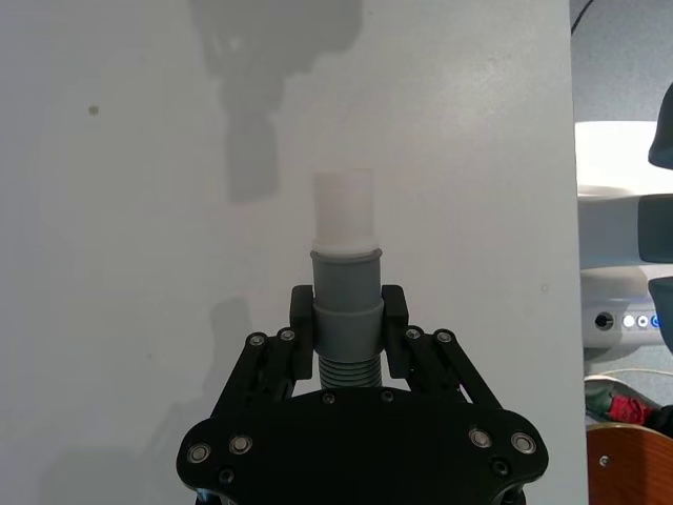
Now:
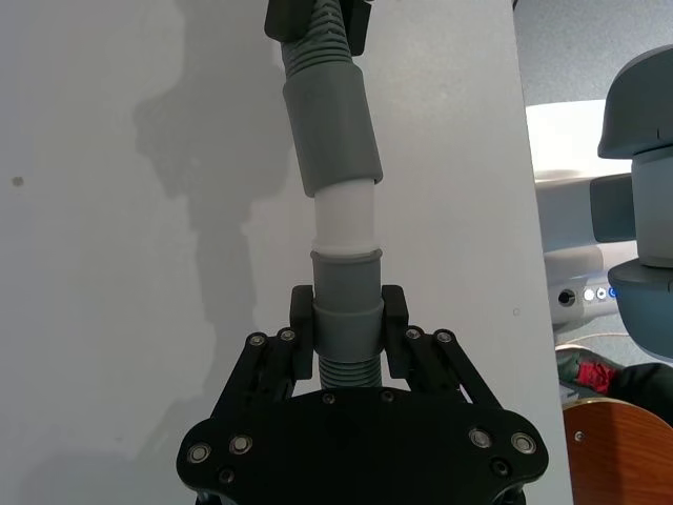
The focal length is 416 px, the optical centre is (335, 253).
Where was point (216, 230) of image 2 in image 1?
[261, 174]
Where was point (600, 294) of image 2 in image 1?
[642, 321]
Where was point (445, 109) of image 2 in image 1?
[491, 82]
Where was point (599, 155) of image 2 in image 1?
[650, 159]
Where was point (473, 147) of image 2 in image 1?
[516, 121]
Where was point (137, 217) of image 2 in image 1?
[191, 153]
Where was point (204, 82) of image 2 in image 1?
[266, 38]
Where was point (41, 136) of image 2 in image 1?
[117, 72]
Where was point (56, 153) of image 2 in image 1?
[128, 88]
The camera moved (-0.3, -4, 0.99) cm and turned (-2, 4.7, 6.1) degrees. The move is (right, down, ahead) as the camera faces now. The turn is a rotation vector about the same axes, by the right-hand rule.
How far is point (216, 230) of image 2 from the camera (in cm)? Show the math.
Same point in image 1: (261, 174)
Lens distortion: small
With the camera's turn undone = (261, 174) rotated by (2, -4.7, -6.1) degrees = (216, 168)
Parallax in y = 168 - 230 = -62 px
Pixels from centre = 168 - 253 = -85 px
Depth = (focal length · move down - pixels from centre · move ahead) / parallax = (416 · (-4) - (-85) · 0.99) / (-62) = (-1664 - (-84.15)) / (-62) = -1579.85 / (-62) = 25.5 cm
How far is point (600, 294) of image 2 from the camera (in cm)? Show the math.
Same point in image 1: (642, 321)
Lens distortion: small
With the camera's turn undone = (642, 321) rotated by (2, -4.7, -6.1) degrees = (596, 274)
Parallax in y = 274 - 294 = -20 px
Pixels from centre = 274 - 253 = 21 px
Depth = (focal length · move down - pixels from centre · move ahead) / parallax = (416 · (-4) - 21 · 0.99) / (-20) = (-1664 - 20.79) / (-20) = -1684.79 / (-20) = 84.2 cm
